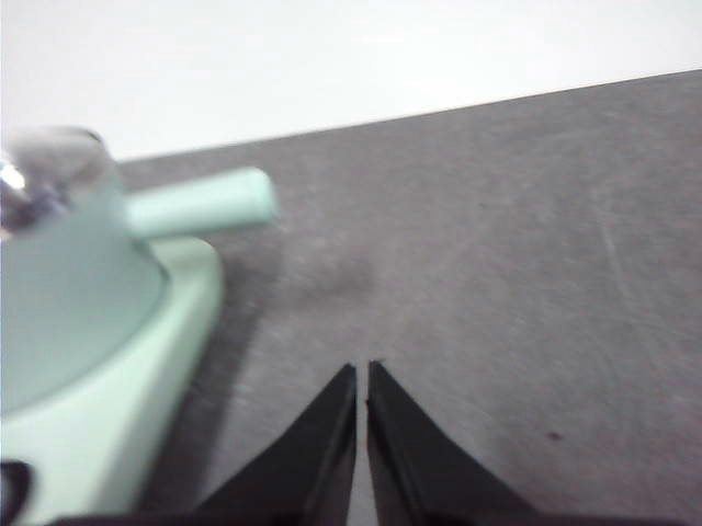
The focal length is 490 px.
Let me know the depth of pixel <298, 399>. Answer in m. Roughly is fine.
0.29 metres, roughly.

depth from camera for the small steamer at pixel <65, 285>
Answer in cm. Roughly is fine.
Close to 24 centimetres.

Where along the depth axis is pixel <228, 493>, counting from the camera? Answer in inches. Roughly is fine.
3 inches, roughly.

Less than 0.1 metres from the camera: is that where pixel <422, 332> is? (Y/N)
N

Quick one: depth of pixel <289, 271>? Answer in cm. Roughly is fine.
Around 41 centimetres.

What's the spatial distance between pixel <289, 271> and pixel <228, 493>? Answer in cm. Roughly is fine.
~34 centimetres

